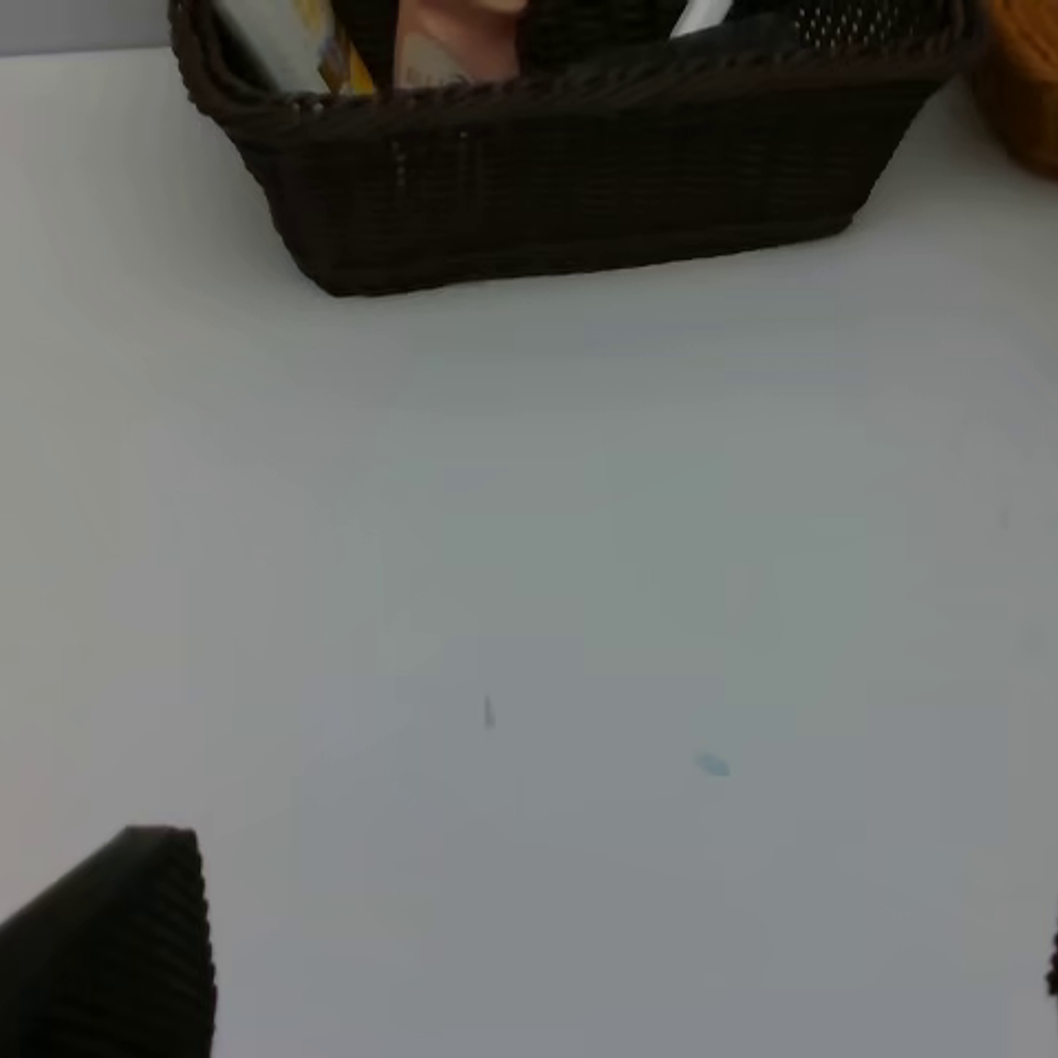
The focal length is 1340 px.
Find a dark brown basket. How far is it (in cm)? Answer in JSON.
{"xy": [664, 159], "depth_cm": 39.9}
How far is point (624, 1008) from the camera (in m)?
0.289
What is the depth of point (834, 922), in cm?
30.4
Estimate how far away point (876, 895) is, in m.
0.309
